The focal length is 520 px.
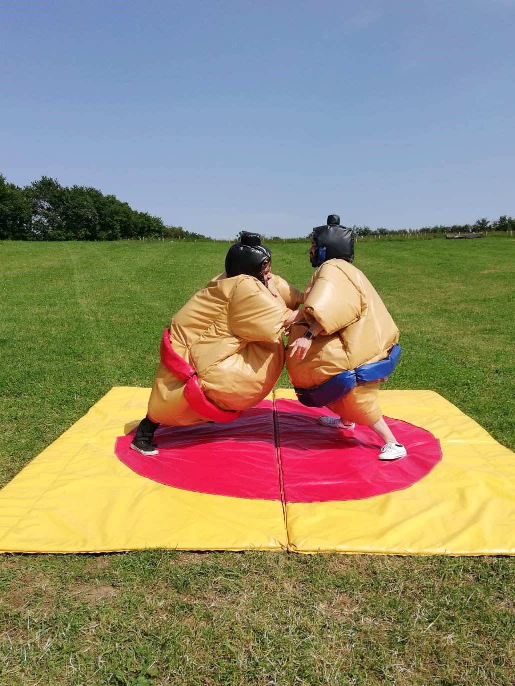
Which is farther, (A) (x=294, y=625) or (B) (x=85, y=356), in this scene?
(B) (x=85, y=356)

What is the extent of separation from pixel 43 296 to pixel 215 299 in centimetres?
1047

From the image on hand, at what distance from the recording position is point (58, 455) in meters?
3.75

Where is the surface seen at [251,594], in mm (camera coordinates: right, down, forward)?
(-25, 1148, 2359)

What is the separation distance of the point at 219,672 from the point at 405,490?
171 cm

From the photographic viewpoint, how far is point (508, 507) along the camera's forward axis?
3.04m

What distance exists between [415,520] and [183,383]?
167 centimetres

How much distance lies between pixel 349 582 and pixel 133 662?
3.35 ft

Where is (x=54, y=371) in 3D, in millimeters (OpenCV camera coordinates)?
(-2540, 350, 6465)

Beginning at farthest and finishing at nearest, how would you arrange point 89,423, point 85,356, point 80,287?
1. point 80,287
2. point 85,356
3. point 89,423

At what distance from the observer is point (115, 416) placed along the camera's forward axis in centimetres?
454

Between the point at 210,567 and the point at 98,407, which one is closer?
the point at 210,567

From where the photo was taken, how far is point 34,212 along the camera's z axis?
5138cm

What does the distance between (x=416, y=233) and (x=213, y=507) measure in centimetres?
3109

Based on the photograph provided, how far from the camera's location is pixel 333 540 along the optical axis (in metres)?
2.72

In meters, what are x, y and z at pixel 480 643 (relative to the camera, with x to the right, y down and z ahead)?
(0.91, 1.22, 2.11)

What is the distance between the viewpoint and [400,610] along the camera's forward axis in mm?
2273

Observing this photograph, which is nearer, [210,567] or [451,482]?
[210,567]

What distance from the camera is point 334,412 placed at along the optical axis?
359 cm

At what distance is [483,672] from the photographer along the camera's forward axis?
6.47 feet

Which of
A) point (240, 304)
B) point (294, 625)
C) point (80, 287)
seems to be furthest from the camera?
point (80, 287)

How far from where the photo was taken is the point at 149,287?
47.6 feet

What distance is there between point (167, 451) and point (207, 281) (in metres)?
12.6
